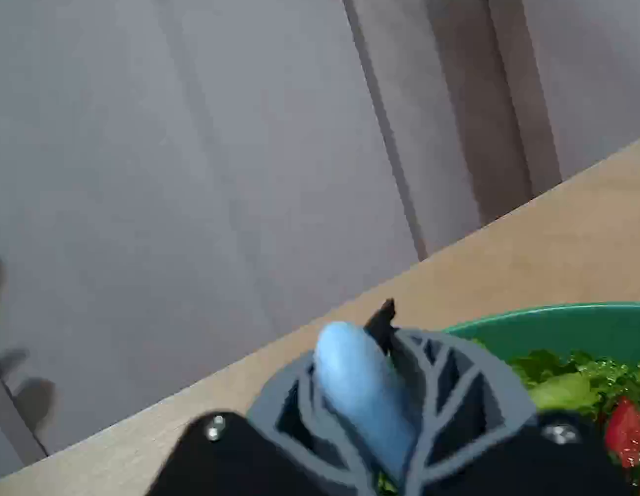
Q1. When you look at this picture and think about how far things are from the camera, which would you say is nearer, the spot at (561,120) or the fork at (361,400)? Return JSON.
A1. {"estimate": "fork at (361,400)"}

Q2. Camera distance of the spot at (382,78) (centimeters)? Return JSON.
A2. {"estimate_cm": 171.1}

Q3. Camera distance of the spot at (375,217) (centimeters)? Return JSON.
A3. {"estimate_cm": 157.3}

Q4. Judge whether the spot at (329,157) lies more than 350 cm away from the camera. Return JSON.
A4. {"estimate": false}

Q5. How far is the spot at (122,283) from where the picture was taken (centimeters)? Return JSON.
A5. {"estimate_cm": 146.2}

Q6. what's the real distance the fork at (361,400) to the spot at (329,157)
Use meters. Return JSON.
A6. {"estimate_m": 1.407}

